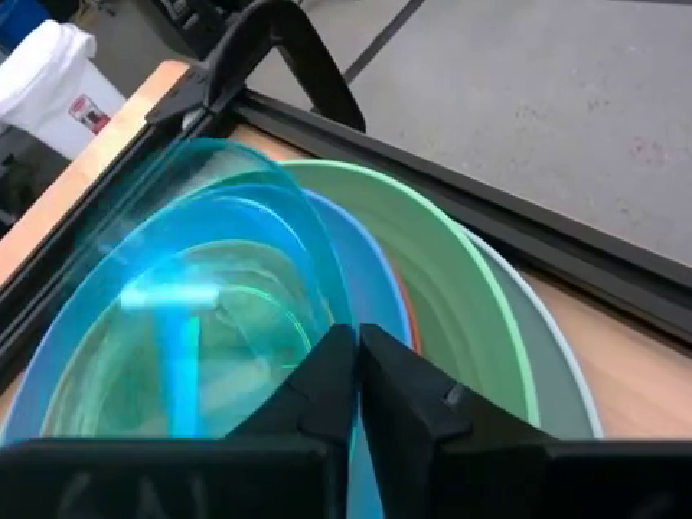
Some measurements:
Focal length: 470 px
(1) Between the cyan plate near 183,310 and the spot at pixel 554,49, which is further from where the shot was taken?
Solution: The spot at pixel 554,49
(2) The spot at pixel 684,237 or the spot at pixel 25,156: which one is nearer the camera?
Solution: The spot at pixel 684,237
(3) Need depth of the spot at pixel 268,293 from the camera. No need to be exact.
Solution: Around 18 cm
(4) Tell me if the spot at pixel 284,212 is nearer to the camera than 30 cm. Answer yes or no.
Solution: Yes
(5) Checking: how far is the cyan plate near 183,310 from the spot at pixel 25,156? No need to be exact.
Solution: Around 278 cm
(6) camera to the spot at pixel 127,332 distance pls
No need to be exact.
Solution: Around 21 cm
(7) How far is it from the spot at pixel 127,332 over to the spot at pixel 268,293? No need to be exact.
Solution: Around 8 cm
